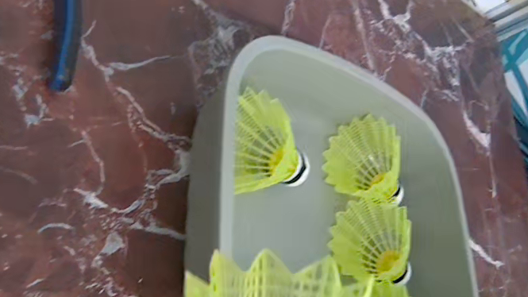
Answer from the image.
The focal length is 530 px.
The width across the neon yellow-green plastic shuttlecock at (365, 143) works out to 60 millimeters.
